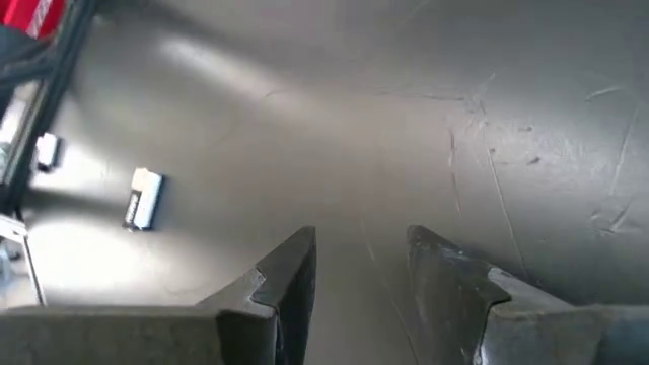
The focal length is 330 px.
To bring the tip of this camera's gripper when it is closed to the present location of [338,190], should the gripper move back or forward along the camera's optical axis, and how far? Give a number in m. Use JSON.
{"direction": "forward", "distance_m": 0.050}

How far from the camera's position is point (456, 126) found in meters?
0.132

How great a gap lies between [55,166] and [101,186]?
7.17 inches

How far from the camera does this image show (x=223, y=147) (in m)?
0.225

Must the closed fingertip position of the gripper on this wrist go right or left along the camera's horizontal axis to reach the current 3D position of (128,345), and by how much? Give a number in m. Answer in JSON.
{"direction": "left", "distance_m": 0.033}

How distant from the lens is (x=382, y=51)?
0.532ft

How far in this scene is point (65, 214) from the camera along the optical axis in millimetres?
386

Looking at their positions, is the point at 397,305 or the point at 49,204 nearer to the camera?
the point at 397,305

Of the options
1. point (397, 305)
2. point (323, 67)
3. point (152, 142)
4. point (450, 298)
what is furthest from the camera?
point (152, 142)

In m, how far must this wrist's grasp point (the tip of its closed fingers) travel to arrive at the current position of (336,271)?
0.046

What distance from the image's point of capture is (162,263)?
239 millimetres

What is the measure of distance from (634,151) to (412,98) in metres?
0.078

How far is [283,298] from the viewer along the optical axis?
64 millimetres

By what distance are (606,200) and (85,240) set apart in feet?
1.344

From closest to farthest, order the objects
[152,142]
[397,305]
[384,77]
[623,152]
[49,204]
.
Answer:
[623,152] < [397,305] < [384,77] < [152,142] < [49,204]

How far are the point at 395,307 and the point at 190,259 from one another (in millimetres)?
149

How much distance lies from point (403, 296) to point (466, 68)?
0.096 meters

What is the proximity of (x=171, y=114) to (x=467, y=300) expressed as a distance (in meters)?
0.283

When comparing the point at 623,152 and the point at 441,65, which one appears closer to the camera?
the point at 623,152

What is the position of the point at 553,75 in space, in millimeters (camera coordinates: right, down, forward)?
(80, -38, 115)

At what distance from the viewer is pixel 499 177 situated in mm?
118

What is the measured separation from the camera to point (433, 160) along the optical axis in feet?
0.440

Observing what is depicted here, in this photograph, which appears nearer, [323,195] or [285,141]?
[323,195]

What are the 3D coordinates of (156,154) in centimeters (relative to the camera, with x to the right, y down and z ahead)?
(-14.5, -2.6, 28.3)

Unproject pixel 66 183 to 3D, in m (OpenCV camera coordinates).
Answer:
(-0.324, -0.002, 0.409)

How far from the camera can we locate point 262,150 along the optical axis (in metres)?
0.200

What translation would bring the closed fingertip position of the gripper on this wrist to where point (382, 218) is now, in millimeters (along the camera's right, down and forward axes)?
(14, -4, 33)
